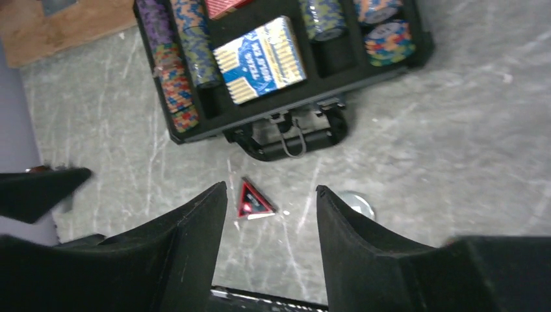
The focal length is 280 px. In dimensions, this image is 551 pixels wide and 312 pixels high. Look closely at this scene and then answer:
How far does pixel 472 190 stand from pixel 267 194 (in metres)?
0.25

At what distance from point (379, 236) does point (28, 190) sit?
0.31 metres

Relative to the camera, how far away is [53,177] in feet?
0.85

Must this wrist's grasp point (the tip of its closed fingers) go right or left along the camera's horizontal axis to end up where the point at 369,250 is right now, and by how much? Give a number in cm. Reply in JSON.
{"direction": "right", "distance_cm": 2.6}

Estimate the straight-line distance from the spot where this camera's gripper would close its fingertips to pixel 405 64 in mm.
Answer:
189

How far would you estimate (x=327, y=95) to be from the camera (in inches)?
11.57

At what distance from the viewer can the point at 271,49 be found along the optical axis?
296mm

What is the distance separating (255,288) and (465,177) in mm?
333

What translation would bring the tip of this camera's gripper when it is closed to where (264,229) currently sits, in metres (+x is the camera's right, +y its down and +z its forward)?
(-0.019, 0.091, 0.267)

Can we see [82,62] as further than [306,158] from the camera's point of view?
Yes

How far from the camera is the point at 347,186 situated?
1.165 ft

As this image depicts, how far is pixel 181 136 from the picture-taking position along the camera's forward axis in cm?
38.3

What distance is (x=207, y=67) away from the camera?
1.095ft

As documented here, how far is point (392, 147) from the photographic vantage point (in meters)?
0.33

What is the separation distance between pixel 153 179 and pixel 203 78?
245 millimetres

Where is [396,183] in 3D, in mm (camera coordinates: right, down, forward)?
(136, 34, 330)

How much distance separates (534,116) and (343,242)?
30.2cm

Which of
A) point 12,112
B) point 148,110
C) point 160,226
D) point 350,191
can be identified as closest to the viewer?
point 160,226

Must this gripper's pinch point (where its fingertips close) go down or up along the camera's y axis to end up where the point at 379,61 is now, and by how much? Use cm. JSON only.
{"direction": "up", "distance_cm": 10.4}

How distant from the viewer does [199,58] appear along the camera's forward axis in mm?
332

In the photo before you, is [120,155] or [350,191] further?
[120,155]

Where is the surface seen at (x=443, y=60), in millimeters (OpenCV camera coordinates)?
(170, -99, 292)

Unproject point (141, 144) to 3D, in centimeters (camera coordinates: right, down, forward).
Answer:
(-24.2, -1.8, 49.1)

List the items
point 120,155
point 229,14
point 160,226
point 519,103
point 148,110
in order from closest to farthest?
point 160,226 < point 519,103 < point 229,14 < point 148,110 < point 120,155

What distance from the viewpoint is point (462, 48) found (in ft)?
0.93

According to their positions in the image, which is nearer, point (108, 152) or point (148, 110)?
point (148, 110)

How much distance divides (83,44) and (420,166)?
0.59 metres
